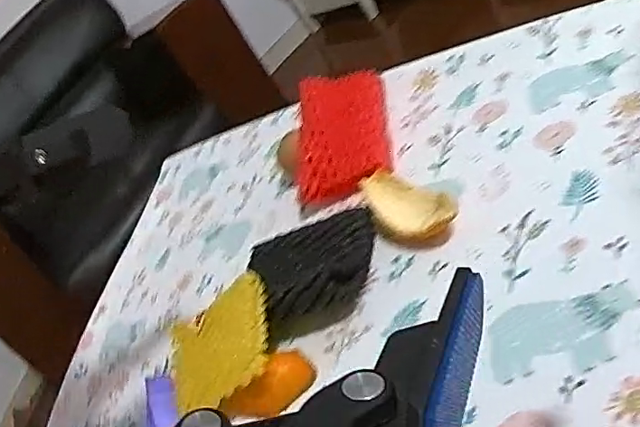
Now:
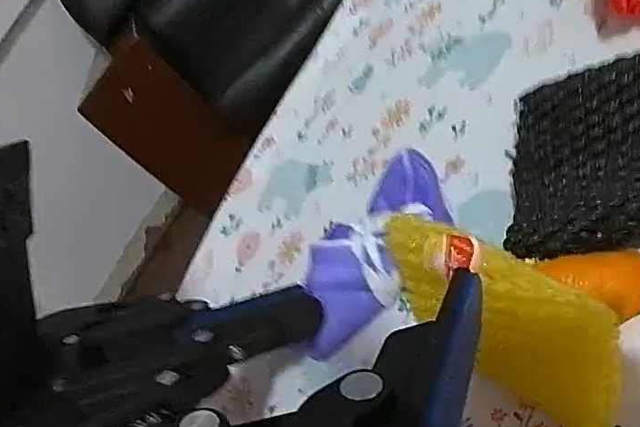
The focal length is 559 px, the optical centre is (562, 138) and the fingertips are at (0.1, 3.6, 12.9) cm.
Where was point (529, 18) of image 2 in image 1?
[263, 208]
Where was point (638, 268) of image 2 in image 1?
[302, 364]
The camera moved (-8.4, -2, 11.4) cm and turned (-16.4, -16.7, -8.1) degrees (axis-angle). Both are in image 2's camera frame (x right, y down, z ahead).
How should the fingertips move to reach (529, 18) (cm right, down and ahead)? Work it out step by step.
Match in image 1: (263, 208)
Lens distortion: too large to triangulate
Estimated depth ≈ 29.2 cm
Right of the camera ≈ -1.8 cm
Down from the camera ≈ -6.4 cm
Offset = (right, down, depth) − fingertips = (-1.8, -6.4, 29.2) − (0.1, 3.6, 12.9) = (-1.9, -10.0, 16.3) cm
Between the fingers? no
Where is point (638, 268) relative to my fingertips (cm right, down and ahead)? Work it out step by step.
Match in image 1: (302, 364)
Lens distortion: too large to triangulate
Estimated depth ≈ 16.5 cm
Right of the camera = (x − centre x) × depth ÷ focal length = (638 − 562) × 16.5 ÷ 559 = 2.2 cm
Down from the camera = (y − centre y) × depth ÷ focal length = (268 − 138) × 16.5 ÷ 559 = 3.8 cm
Offset = (right, down, depth) − fingertips = (2.2, 3.8, 16.5) − (0.1, 3.6, 12.9) = (2.1, 0.2, 3.6) cm
Between the fingers? no
